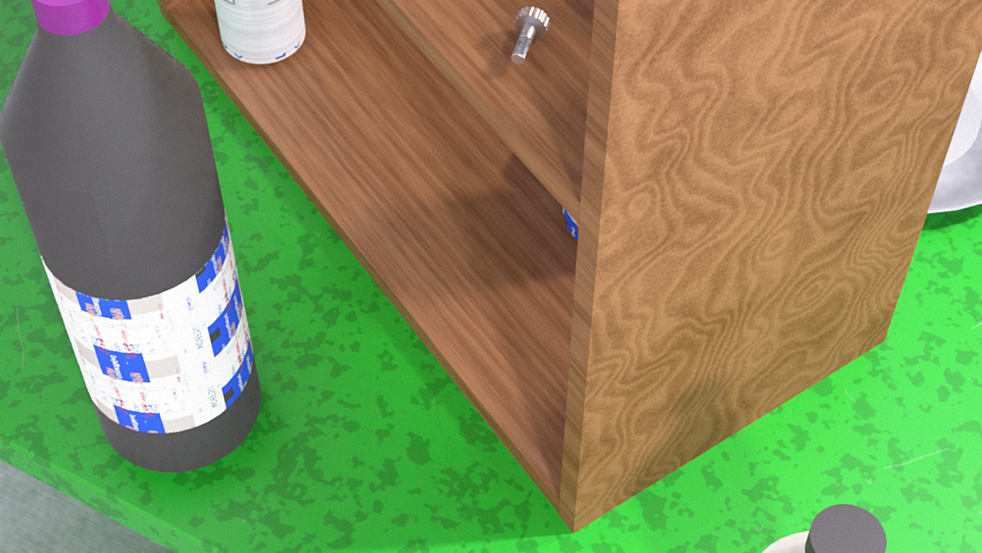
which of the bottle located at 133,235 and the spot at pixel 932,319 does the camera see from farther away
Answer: Of the bottle located at 133,235 and the spot at pixel 932,319, the camera is farther from the spot at pixel 932,319.
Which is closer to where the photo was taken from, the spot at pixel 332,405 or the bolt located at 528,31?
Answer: Of the two, the spot at pixel 332,405 and the bolt located at 528,31, the one nearest the camera is the bolt located at 528,31.
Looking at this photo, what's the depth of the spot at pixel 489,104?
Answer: The estimated depth of the spot at pixel 489,104 from the camera is 0.697 m.
